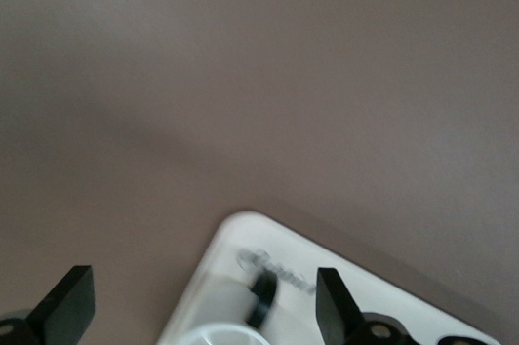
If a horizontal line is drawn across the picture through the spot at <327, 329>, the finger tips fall above it.
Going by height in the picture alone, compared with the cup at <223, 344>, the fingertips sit higher.
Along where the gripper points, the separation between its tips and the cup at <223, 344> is 0.211 m.
